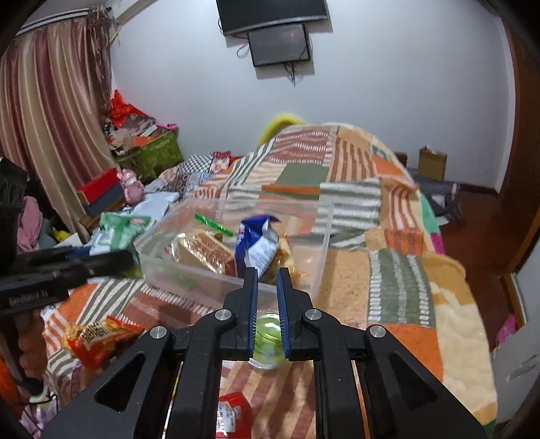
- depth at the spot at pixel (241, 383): 16.0cm
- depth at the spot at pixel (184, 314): 23.8cm
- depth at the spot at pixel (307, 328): 7.5cm
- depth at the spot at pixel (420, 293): 19.9cm
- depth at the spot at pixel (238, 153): 169.8cm
